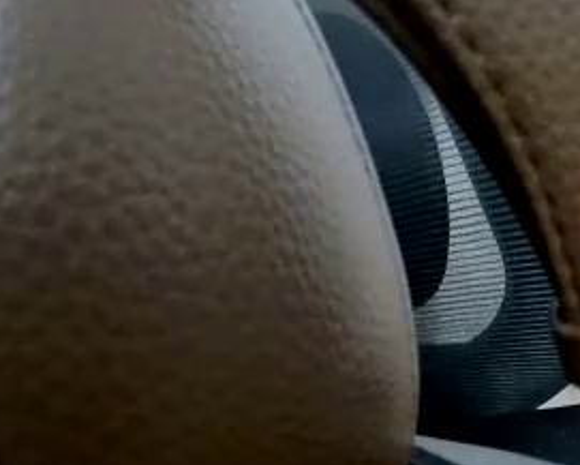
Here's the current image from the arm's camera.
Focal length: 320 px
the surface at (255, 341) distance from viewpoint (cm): 6.5
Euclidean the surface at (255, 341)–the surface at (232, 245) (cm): 2.1
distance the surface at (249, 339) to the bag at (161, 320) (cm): 1.9
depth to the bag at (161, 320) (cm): 5.5
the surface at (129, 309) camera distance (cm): 5.2
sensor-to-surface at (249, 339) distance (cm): 6.4
